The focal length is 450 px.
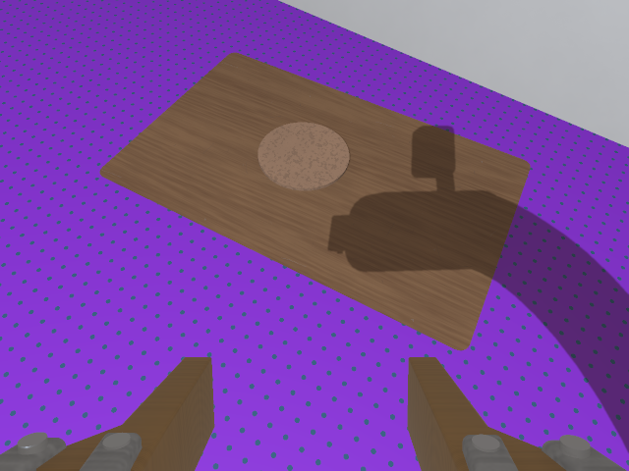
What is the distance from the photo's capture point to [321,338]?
36.9 cm

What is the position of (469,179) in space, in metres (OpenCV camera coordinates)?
(0.165, -0.060, 0.477)

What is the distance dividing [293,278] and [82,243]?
19.6 centimetres

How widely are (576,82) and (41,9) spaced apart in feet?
2.747

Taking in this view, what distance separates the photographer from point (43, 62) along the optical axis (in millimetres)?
555

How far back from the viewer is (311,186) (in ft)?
1.493

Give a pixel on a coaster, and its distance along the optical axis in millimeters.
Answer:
[303,156], 479 millimeters

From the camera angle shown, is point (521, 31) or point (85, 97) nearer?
point (85, 97)

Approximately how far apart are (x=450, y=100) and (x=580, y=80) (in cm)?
36.3

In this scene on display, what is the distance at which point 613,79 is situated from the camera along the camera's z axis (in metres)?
0.727

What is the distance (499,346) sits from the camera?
37.2 cm

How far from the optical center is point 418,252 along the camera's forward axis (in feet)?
1.381

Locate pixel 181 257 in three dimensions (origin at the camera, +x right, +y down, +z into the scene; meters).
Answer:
(-0.121, 0.020, 0.406)

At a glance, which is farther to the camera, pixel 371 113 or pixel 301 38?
pixel 301 38

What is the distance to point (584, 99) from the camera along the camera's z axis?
774mm

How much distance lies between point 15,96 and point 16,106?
0.060 ft

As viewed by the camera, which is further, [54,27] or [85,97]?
[54,27]

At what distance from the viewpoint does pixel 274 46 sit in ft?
1.957
